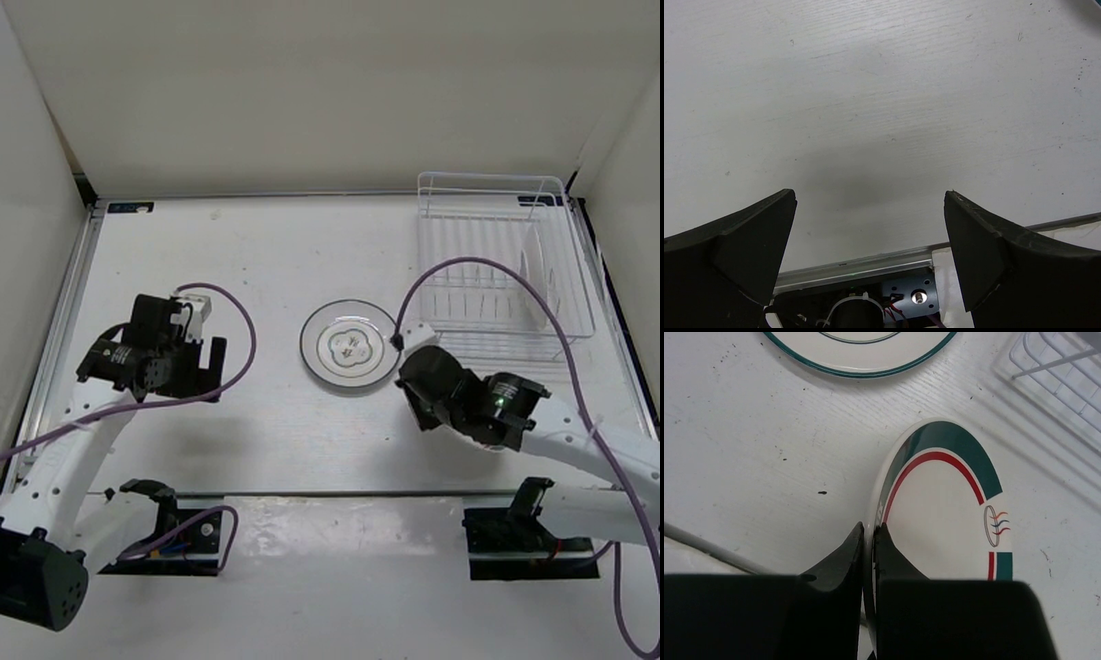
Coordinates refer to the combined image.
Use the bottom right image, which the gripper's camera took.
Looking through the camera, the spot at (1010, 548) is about 26.1 centimetres away.
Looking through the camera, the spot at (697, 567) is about 25.3 centimetres away.
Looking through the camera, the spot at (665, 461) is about 23.6 centimetres away.
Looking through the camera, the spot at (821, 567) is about 8.7 centimetres away.
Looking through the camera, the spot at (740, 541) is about 25.5 centimetres away.
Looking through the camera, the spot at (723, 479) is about 24.3 centimetres away.
